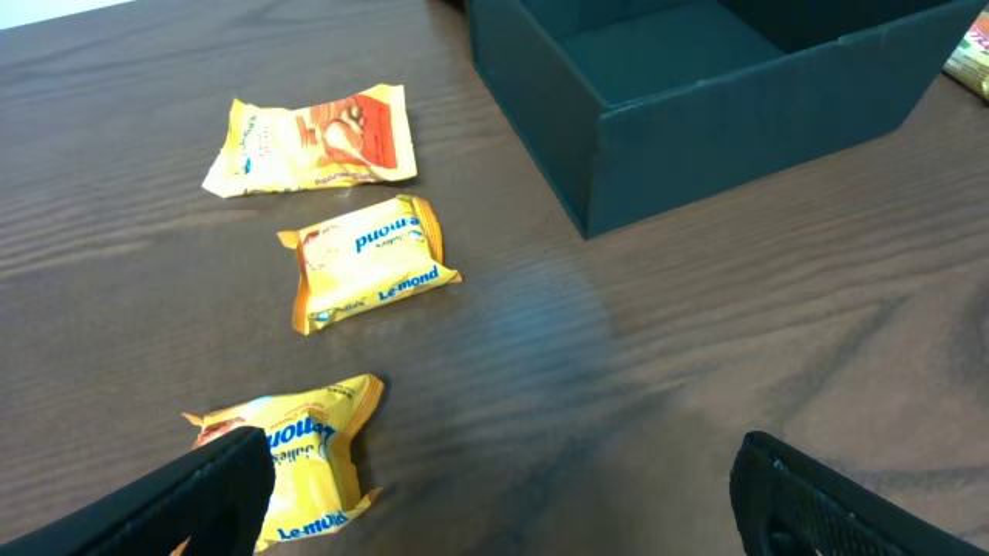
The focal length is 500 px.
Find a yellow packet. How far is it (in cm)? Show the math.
Location: (334, 144)
Endpoints: (221, 149), (409, 131)
Span in the image = sqrt((409 - 221)^2 + (149 - 131)^2) = 189 px
Actual span: about 11.3 cm
Distance from the camera = focal length * actual span / span in the image = 500 * 11.3 / 189 = 29.9 cm
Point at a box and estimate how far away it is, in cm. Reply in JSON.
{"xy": [671, 98], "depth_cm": 20.3}
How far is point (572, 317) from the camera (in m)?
0.235
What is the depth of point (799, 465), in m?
0.078
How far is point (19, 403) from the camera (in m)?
0.231
